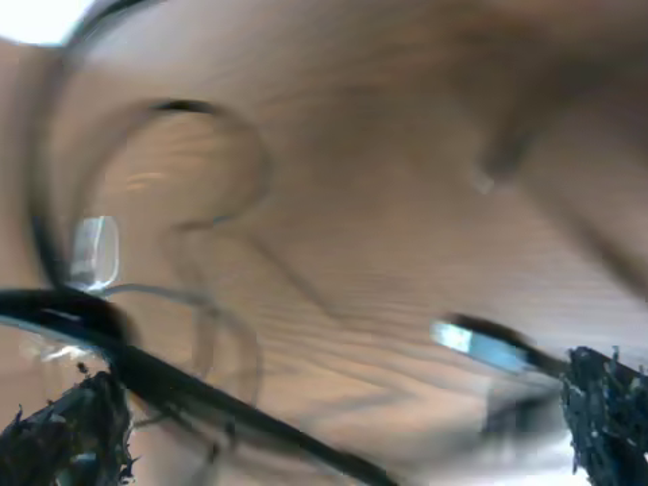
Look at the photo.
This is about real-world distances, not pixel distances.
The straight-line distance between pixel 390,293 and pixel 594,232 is 4 inches.
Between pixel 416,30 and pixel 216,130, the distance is 9 inches.
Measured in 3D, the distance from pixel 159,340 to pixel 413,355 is 13 inches.
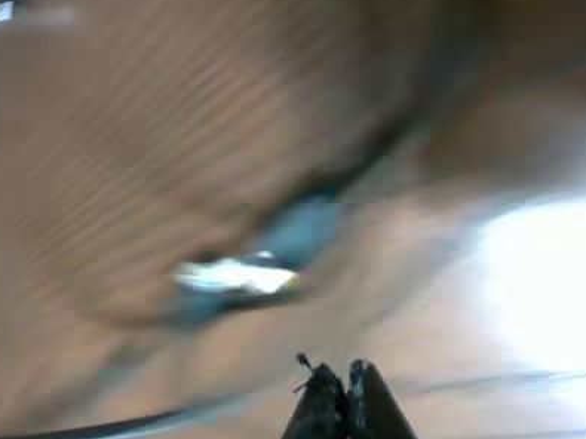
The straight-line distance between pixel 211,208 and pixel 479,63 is 4 inches.
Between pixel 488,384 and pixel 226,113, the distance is 4 inches.
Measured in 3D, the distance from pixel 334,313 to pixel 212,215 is 2 inches.
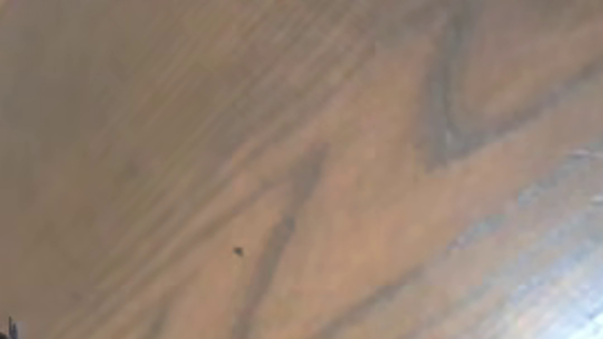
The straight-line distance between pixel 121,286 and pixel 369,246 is 5 inches.
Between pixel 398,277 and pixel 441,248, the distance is 1 inch.
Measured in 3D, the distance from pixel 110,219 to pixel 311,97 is 5 inches.
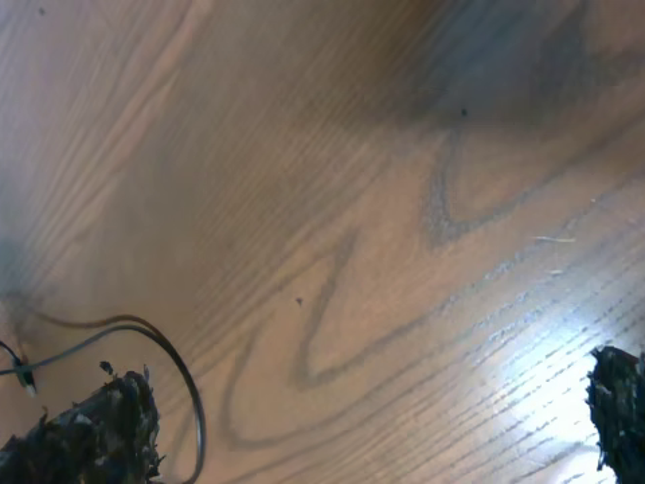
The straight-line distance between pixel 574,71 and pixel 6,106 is 21 inches.
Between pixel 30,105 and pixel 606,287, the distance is 20 inches.
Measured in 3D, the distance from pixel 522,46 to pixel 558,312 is 5 inches.
